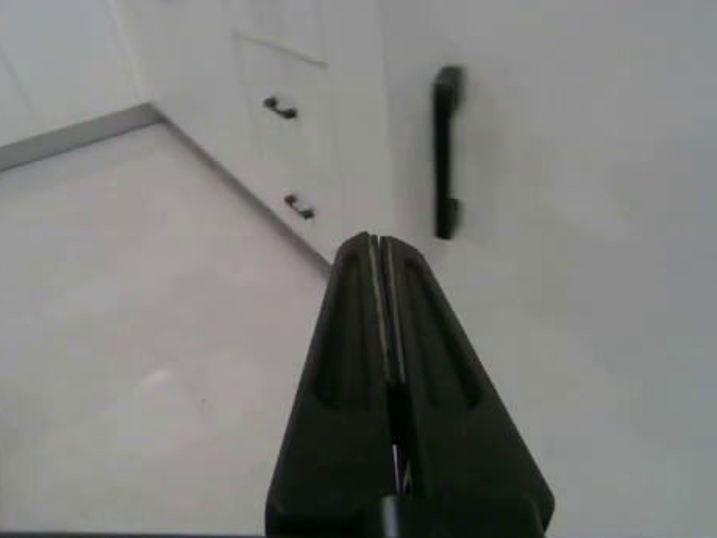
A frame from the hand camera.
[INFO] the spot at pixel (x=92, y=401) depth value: 100.3 cm.
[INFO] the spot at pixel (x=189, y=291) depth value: 127.9 cm.
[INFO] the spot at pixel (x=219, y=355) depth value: 108.8 cm.
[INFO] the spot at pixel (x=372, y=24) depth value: 58.6 cm.
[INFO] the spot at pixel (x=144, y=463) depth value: 87.7 cm.
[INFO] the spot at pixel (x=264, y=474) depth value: 84.2 cm.
